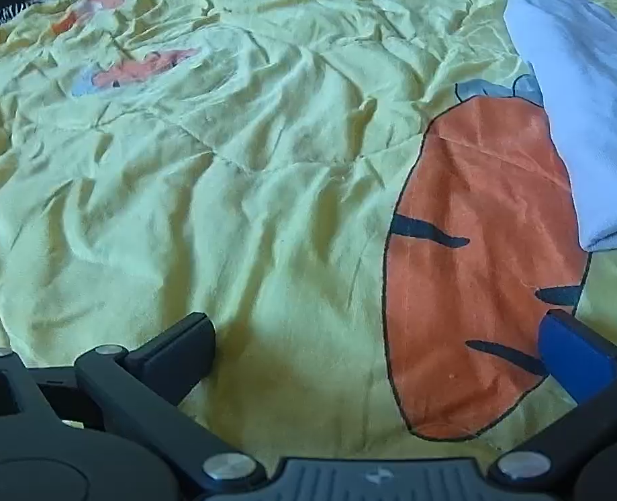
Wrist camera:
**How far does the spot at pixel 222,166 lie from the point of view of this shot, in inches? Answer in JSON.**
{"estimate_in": 8.9}

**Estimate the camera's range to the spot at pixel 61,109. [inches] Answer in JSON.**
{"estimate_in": 11.3}

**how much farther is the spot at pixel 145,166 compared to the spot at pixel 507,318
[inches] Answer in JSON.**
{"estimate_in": 3.1}

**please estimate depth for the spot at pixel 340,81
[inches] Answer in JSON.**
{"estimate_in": 11.1}

